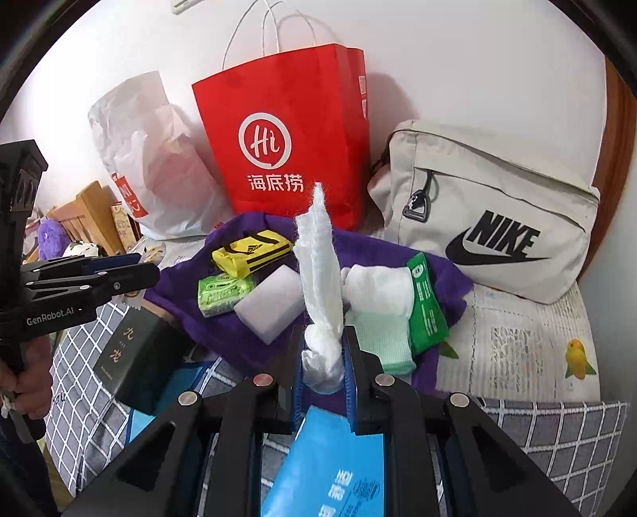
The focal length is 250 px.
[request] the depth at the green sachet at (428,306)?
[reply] Maybe 23 cm.
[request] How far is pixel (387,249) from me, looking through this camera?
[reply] 30 cm.
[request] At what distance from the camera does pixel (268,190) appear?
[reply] Its depth is about 35 cm.
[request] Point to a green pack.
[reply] (223,292)
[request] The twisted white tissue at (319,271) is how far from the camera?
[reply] The depth is 11 cm.
